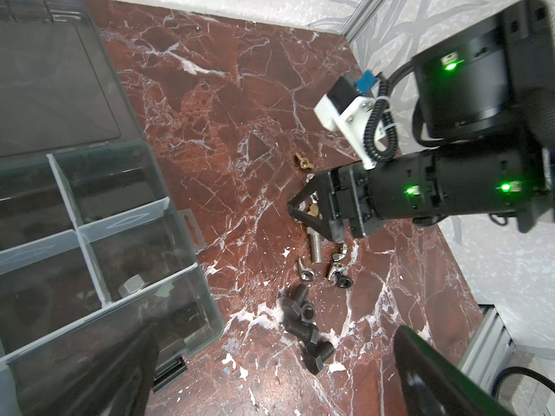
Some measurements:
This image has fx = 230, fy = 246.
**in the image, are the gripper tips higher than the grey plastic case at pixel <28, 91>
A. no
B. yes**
A

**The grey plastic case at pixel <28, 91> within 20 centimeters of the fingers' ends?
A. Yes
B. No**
B

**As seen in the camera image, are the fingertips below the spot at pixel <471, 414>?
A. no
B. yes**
A

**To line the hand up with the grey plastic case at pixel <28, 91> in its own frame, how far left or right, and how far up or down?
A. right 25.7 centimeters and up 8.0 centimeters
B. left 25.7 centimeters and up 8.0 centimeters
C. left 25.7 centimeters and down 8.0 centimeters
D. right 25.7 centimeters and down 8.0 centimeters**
B

